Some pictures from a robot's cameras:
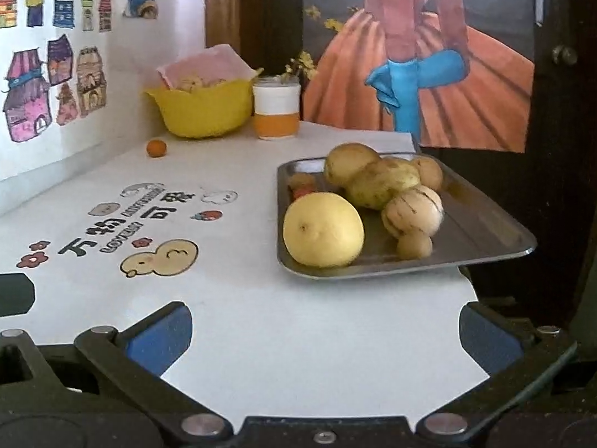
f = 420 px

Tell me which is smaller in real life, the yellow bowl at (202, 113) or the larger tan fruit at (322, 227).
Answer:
The larger tan fruit
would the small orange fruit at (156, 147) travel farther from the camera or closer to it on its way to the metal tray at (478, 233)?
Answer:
Closer
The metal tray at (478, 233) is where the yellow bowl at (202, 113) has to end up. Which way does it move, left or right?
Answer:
Right
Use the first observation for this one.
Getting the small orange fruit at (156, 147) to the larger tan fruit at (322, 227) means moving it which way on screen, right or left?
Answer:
Right
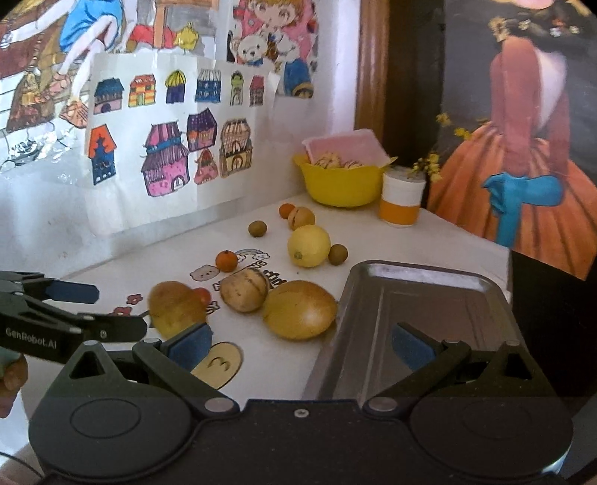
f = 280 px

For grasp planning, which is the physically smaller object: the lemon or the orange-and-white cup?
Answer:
The lemon
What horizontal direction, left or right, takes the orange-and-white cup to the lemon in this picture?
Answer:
Left
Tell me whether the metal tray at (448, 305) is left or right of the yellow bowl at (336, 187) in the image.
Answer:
Right
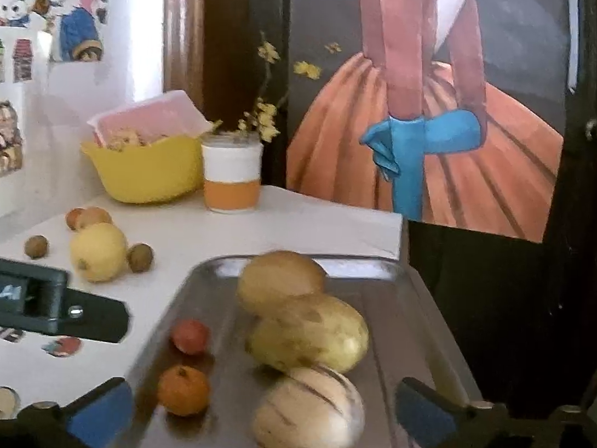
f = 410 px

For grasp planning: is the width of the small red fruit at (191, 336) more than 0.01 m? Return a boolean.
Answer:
True
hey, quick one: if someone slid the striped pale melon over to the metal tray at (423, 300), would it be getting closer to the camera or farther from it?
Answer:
Farther
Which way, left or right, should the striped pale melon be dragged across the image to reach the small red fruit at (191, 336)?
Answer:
Left
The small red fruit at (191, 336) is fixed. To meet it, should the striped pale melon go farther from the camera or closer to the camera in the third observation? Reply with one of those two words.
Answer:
Farther
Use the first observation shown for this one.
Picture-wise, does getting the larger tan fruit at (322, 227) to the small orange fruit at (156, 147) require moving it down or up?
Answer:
Up
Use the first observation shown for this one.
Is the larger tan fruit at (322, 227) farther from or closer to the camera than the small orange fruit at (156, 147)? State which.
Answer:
Closer
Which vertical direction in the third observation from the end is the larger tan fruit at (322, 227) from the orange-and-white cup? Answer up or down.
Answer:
Down
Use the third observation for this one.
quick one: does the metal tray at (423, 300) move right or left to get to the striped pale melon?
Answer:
Left
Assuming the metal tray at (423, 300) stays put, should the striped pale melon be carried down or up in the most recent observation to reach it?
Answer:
Up
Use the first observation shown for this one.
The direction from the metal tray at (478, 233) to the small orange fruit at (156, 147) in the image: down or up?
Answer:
Up
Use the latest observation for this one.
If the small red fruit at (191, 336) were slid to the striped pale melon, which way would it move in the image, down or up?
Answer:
Down
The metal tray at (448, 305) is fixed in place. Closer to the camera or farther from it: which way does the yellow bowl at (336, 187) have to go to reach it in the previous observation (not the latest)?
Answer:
Closer
